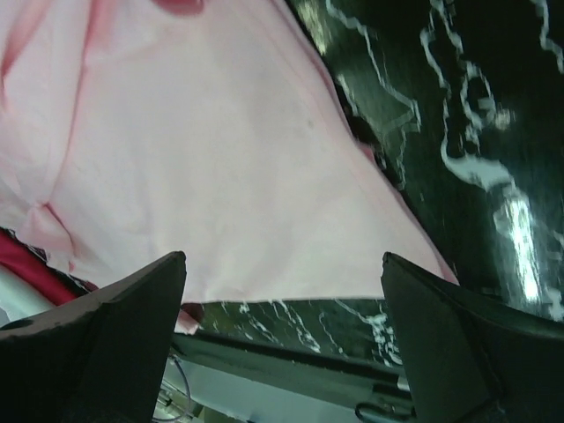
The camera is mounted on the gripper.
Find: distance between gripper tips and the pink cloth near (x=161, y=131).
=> 13.7 centimeters
